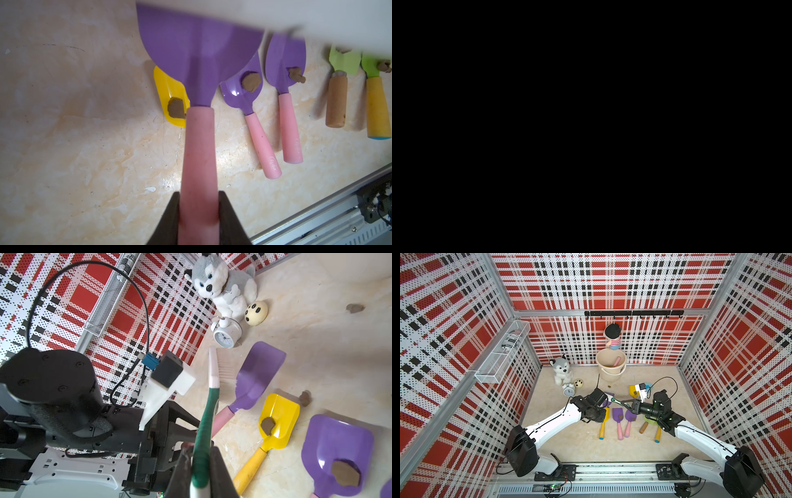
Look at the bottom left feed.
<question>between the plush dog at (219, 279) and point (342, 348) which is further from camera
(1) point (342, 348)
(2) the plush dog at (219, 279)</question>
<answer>(2) the plush dog at (219, 279)</answer>
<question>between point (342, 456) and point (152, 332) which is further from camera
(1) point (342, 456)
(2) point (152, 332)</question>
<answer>(2) point (152, 332)</answer>
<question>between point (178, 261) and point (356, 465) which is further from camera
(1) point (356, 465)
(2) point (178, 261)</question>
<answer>(2) point (178, 261)</answer>
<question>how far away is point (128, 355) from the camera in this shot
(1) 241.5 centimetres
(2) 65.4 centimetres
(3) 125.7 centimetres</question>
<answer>(2) 65.4 centimetres</answer>
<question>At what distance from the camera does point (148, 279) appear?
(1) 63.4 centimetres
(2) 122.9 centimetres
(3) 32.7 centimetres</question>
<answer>(1) 63.4 centimetres</answer>
